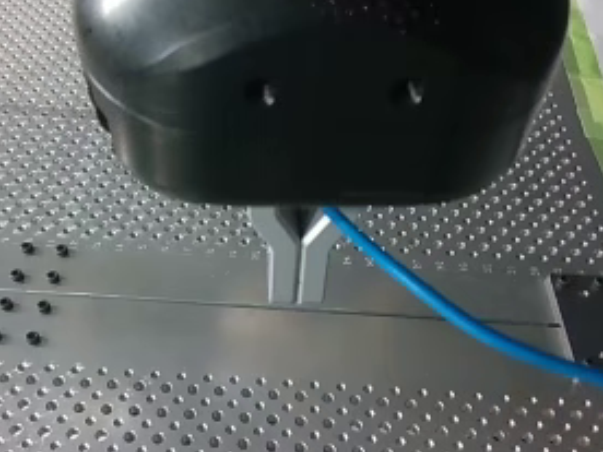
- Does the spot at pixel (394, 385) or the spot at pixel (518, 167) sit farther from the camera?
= spot at pixel (518, 167)
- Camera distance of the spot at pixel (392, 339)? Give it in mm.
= 528
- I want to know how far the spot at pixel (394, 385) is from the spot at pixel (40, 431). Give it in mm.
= 259
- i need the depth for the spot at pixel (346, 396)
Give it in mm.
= 490
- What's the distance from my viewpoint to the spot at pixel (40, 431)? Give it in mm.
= 451
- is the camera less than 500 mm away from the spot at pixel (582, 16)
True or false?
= False.
